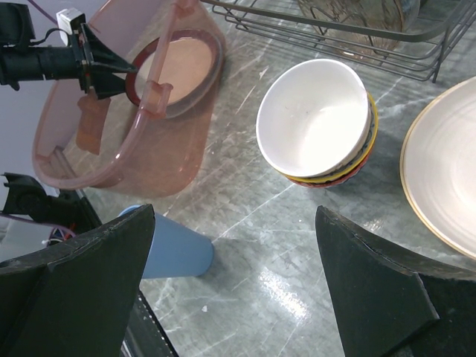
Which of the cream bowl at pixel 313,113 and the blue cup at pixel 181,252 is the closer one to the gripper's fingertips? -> cream bowl
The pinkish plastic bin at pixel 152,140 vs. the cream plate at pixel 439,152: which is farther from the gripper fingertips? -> pinkish plastic bin
